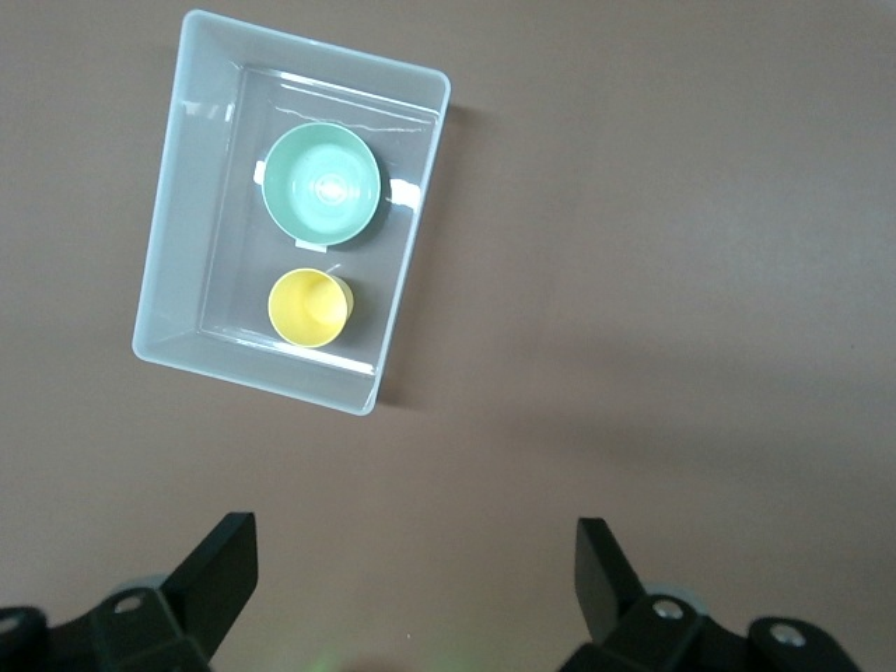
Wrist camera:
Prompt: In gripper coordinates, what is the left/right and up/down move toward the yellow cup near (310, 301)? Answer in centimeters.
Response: 13.7 centimeters left; 6.9 centimeters up

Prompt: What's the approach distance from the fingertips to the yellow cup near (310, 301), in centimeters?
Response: 40.2 centimeters

